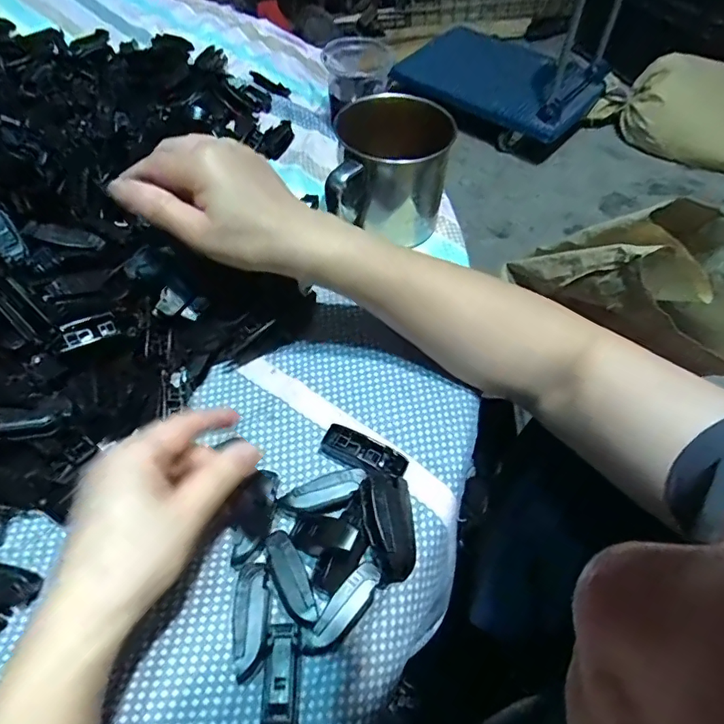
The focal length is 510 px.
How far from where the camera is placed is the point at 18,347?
0.30 m

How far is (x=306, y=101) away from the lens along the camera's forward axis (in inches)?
22.28

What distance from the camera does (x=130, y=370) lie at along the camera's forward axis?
0.33 m

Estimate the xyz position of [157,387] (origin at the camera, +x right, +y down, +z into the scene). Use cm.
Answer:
(-13.4, 1.7, 33.0)

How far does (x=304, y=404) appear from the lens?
349 mm

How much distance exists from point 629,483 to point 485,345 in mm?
122

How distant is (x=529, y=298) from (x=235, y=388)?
0.694 feet

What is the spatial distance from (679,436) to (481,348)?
0.12 m

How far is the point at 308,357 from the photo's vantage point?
14.58 inches

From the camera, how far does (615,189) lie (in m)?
1.91

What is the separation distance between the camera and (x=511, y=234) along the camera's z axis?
1.64m

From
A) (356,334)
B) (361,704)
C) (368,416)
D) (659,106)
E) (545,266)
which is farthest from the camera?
(659,106)

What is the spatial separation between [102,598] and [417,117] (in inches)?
14.98

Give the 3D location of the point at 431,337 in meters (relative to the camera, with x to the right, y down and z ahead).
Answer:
(0.047, -0.016, 0.340)

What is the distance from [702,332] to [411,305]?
74.9 cm

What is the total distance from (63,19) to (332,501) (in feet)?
2.47

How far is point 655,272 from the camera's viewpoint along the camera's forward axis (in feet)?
2.61

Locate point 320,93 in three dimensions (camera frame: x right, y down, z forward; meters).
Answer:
(-0.047, -0.302, 0.567)

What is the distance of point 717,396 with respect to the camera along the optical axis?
282mm

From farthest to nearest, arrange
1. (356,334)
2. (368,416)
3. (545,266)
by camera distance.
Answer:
(545,266) → (356,334) → (368,416)

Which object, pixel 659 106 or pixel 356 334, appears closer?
pixel 356 334

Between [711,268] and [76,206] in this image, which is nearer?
[76,206]

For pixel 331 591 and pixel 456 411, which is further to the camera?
pixel 456 411
